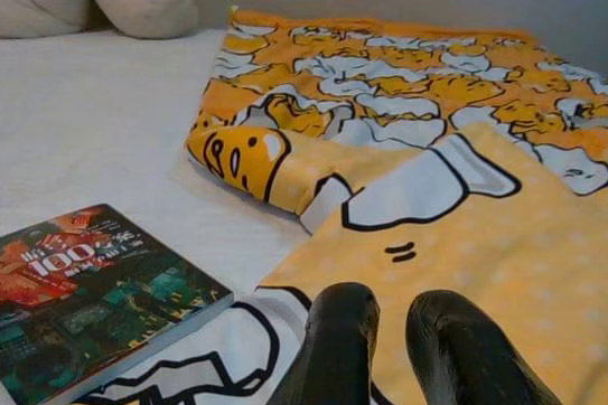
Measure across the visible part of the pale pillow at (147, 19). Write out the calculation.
Actual span ≈ 18.1 cm
Opposite edges: (109, 19), (197, 19)
Apparent span = 197 - 109 = 88 px
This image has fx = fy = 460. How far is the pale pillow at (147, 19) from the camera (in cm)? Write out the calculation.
Depth = focal length * actual span / apparent span = 460 * 18.1 / 88 = 94.6 cm
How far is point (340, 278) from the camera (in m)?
0.319
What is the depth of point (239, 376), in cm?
27.3
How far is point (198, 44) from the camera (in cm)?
97.7
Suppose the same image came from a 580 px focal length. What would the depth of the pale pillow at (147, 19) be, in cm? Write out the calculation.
Depth = focal length * actual span / apparent span = 580 * 18.1 / 88 = 119.3 cm
